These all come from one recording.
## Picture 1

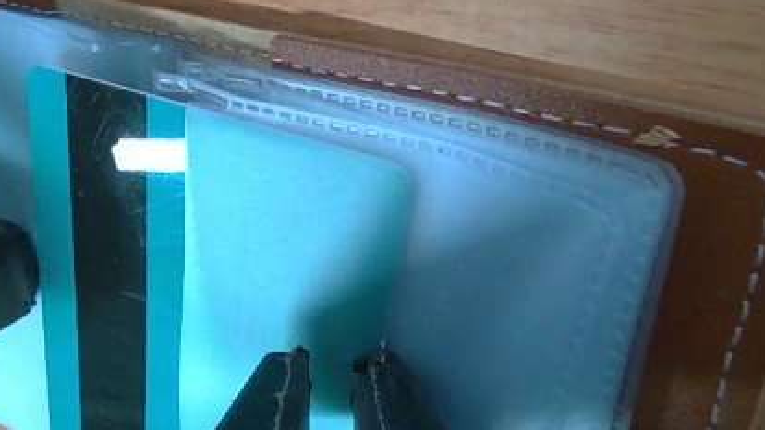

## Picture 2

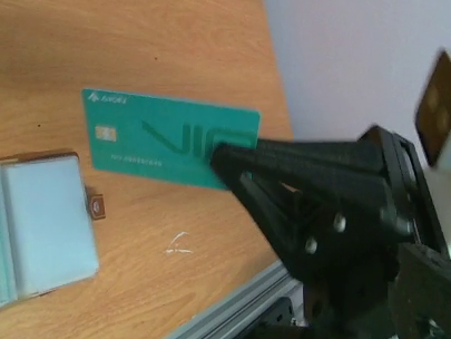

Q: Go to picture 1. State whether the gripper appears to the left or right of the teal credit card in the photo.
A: Right
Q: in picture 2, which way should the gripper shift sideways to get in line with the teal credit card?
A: Left
